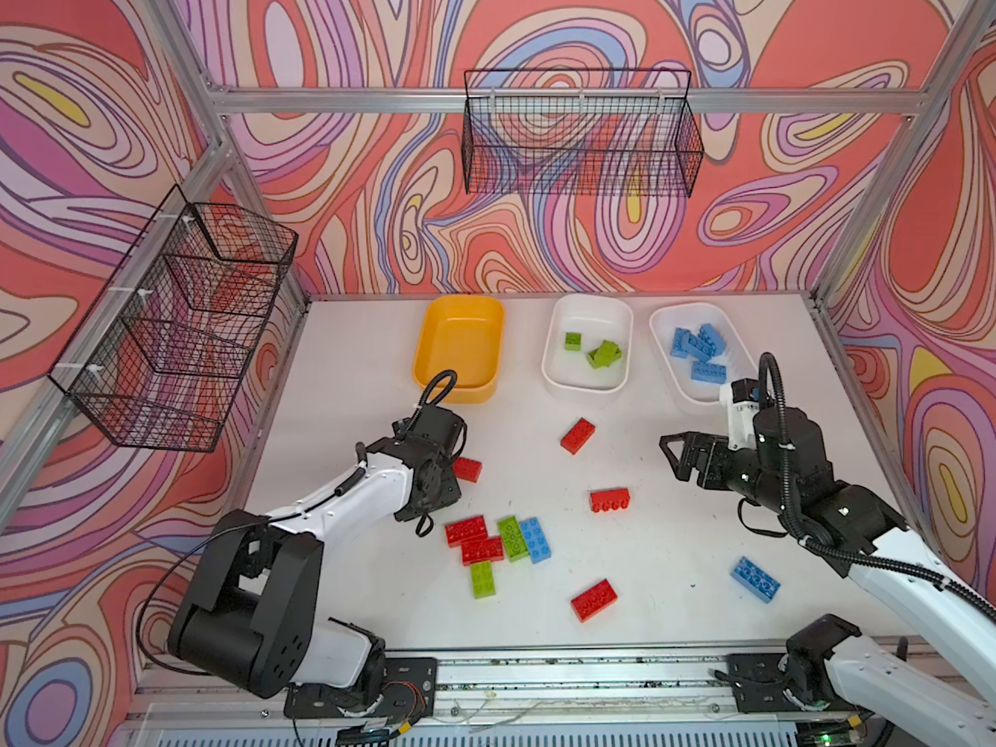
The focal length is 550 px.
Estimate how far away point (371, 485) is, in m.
0.579
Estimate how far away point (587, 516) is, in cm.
91.0
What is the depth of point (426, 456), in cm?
66.5
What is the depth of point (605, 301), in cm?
115.9
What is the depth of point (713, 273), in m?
1.257
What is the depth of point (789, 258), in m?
1.226
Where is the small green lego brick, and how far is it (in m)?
(609, 352), 1.089 m
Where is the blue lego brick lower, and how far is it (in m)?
(704, 347), 1.116 m
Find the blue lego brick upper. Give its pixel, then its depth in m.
(684, 343), 1.114 m
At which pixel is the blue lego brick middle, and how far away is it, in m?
(706, 373), 1.085 m
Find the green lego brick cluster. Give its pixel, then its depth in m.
(515, 543), 0.862 m
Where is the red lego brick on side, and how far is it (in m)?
(600, 500), 0.900 m
